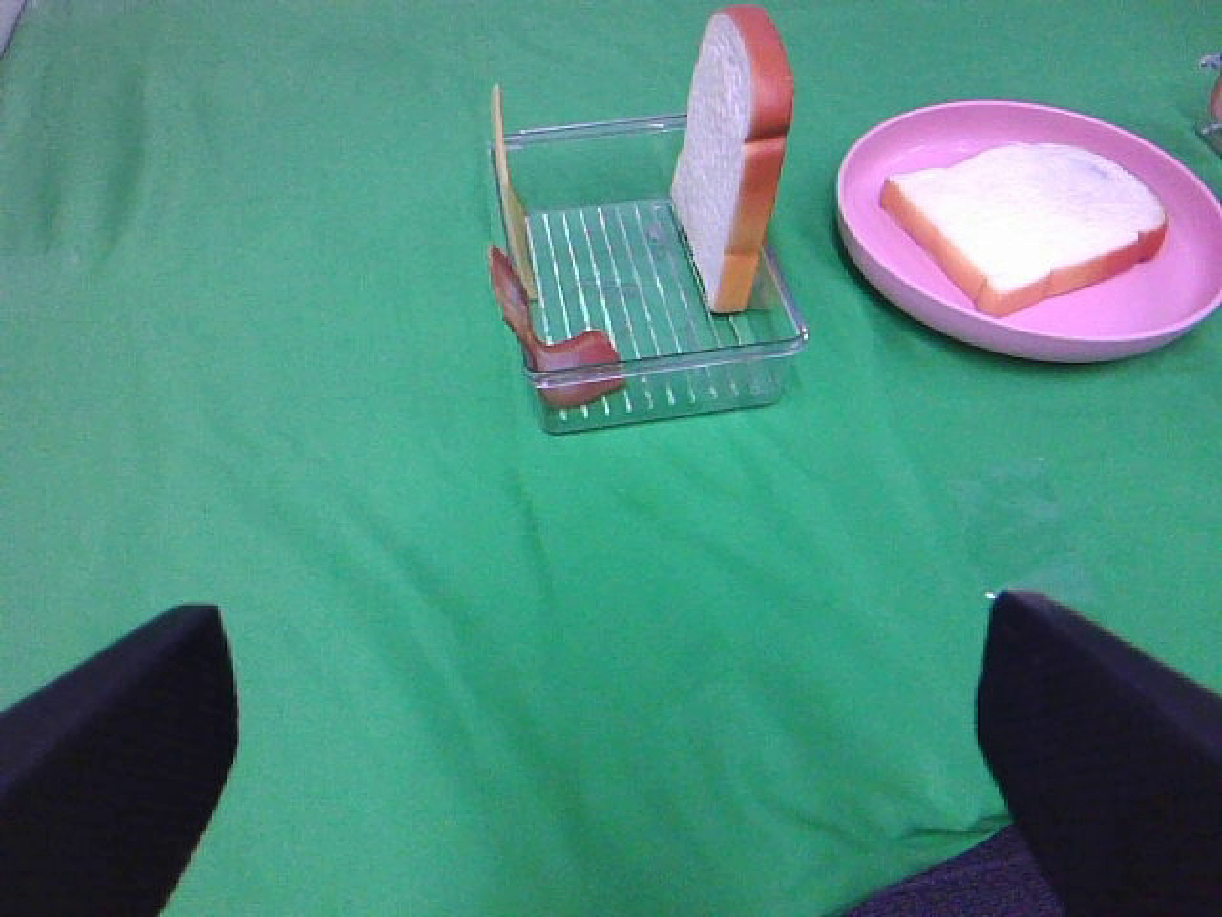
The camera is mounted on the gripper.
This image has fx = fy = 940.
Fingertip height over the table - 25 cm
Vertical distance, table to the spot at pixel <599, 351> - 3 cm
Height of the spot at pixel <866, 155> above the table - 3 cm
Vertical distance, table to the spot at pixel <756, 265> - 4 cm
